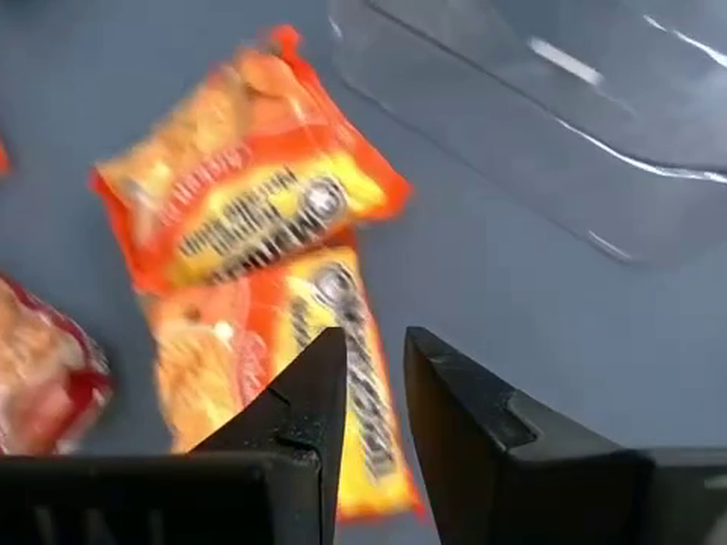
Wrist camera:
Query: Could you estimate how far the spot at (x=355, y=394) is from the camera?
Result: 21.7 centimeters
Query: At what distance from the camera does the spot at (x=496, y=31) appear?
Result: 31.0 centimeters
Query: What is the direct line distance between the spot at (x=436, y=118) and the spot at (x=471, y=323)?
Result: 12.3 centimeters
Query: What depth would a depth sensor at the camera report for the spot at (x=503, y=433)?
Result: 6.4 centimeters
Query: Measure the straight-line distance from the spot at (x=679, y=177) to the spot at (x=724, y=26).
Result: 10.9 centimeters
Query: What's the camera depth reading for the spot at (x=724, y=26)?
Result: 30.3 centimeters
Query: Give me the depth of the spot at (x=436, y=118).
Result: 29.2 centimeters
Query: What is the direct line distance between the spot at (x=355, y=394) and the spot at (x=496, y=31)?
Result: 24.0 centimeters
